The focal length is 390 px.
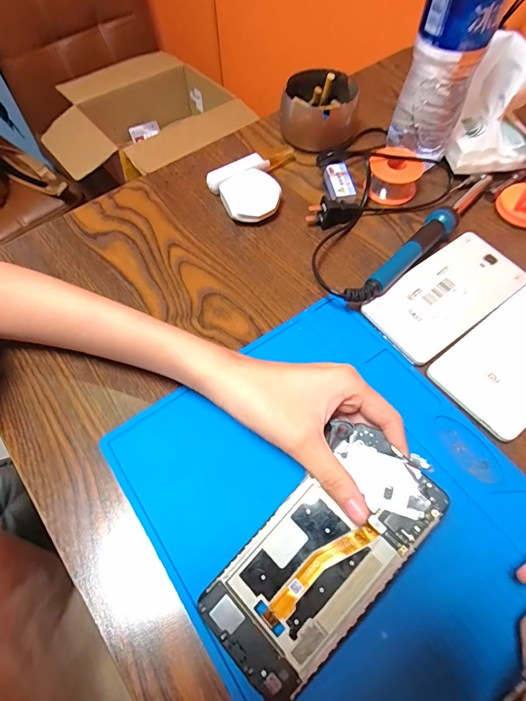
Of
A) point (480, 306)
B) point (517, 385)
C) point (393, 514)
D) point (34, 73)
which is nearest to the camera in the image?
point (393, 514)

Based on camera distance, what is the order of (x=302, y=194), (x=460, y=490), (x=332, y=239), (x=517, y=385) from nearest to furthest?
(x=460, y=490) → (x=517, y=385) → (x=332, y=239) → (x=302, y=194)

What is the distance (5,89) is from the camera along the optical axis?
105.7cm

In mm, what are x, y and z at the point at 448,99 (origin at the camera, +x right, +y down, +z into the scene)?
(176, -238, 370)

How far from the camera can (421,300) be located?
33.4 centimetres

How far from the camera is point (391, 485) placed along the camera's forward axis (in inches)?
9.19

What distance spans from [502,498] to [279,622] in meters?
0.167

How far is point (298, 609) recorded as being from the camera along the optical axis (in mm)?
224

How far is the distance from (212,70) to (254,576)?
1.375m

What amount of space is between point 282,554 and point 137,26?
4.226ft

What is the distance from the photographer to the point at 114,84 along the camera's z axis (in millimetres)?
878

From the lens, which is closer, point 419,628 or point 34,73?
point 419,628

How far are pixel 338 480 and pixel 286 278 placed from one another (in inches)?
7.76

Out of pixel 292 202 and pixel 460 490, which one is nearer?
pixel 460 490

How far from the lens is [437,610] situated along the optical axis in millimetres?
234

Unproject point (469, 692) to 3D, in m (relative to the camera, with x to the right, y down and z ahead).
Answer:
(0.113, 0.187, 0.214)

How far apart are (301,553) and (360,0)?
1596 mm

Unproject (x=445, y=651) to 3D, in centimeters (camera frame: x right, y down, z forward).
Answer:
(10.5, 17.2, 22.3)

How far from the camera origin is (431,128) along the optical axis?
394 mm

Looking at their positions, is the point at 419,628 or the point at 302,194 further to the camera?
the point at 302,194

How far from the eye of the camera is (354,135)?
453mm

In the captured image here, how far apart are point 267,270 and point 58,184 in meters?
0.742

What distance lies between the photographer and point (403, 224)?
0.398 metres
